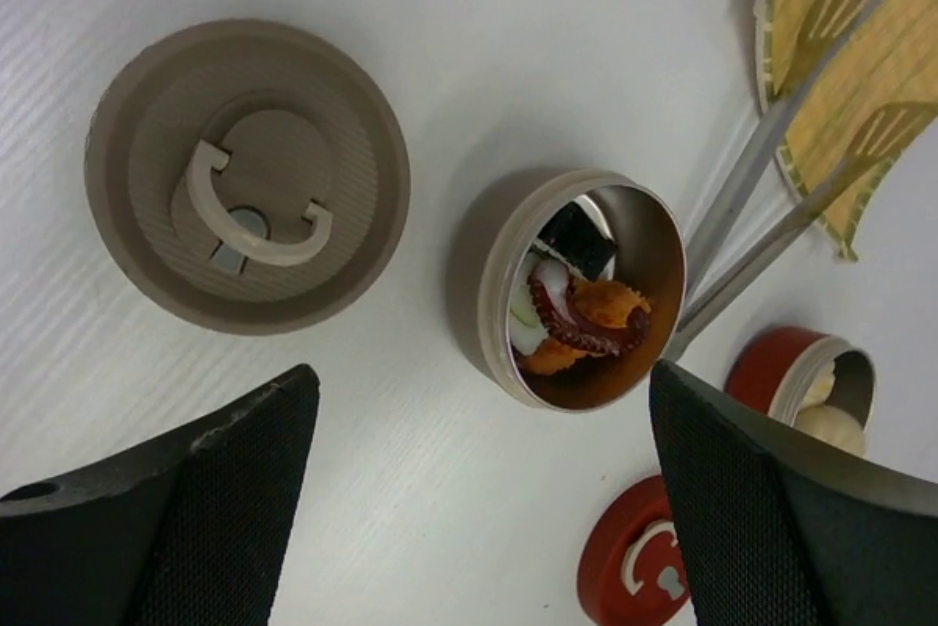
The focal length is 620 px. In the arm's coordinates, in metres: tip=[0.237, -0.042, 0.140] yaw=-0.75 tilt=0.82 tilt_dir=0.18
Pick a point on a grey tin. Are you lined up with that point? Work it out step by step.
Grey tin: at (491, 296)
Spot straight below the gripper: (317, 279)
Offset right in the image ≈ 0.060 m
Offset up in the image ≈ -0.007 m
Image right, in the arm's axes = (cos(yaw), sin(yaw)) = (cos(-0.75), sin(-0.75)) = (0.732, -0.682)
Image up, in the arm's axes = (-sin(yaw), cos(yaw)) = (0.682, 0.732)
Move = offset right · image right + offset up · image up = 0.060 · (0.732, -0.682) + (-0.007) · (0.682, 0.732) = (0.039, -0.046) m
Target = tip + move = (0.237, -0.042) + (0.039, -0.046) = (0.276, -0.088) m
Length of the move = √(0.039² + (-0.046)²) = 0.060 m
Lined up (within 0.02 m)? 0.060 ≥ 0.02, so no
